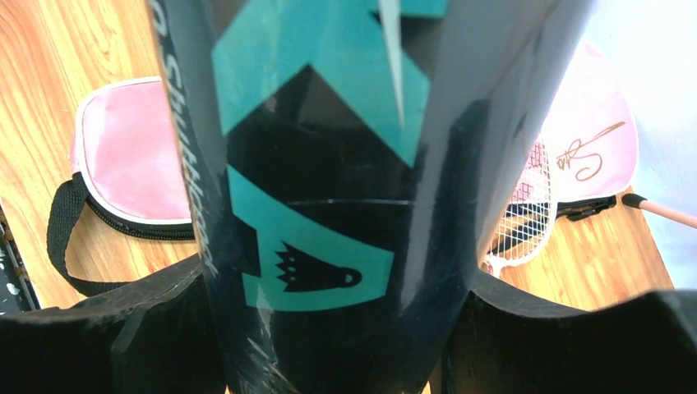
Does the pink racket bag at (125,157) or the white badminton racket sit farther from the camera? The white badminton racket.
